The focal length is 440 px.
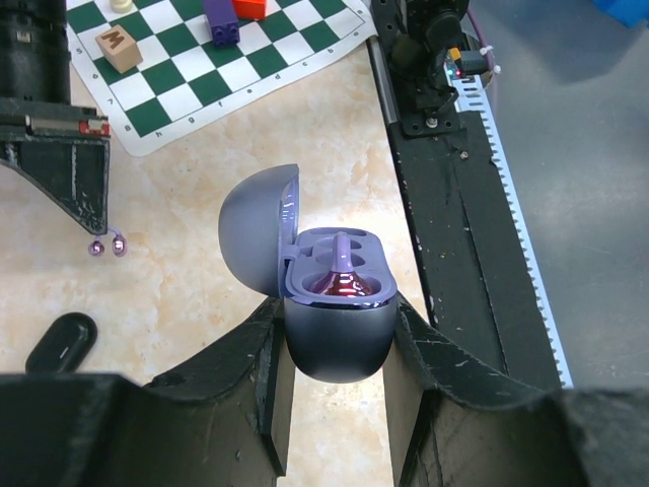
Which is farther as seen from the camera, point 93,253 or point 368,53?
point 368,53

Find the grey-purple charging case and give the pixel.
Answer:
(339, 340)

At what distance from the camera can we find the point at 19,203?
0.43 metres

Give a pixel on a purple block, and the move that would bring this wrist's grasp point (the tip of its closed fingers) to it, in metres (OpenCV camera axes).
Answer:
(221, 20), offset (-0.117, -0.264, 0.333)

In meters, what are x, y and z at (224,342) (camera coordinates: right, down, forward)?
(-0.022, 0.022, 0.099)

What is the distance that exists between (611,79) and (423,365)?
24.99 inches

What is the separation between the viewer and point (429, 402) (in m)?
0.08

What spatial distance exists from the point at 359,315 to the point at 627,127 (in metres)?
0.60

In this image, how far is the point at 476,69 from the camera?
0.54m

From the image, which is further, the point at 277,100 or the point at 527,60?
the point at 527,60

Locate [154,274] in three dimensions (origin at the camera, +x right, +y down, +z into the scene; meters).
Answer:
(-0.164, 0.030, 0.428)

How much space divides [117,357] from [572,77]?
0.62 metres

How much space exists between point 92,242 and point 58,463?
17.39 inches

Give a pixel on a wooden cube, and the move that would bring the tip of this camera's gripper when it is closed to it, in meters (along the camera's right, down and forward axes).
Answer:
(118, 46), offset (-0.221, -0.226, 0.314)

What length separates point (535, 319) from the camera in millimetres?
449

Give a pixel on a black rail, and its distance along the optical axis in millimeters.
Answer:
(437,202), 480 millimeters

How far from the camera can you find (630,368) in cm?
44.5

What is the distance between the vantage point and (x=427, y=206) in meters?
0.48

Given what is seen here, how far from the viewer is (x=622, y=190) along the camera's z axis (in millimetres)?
509

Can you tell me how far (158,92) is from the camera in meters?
0.48

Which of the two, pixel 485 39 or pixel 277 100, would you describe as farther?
pixel 485 39
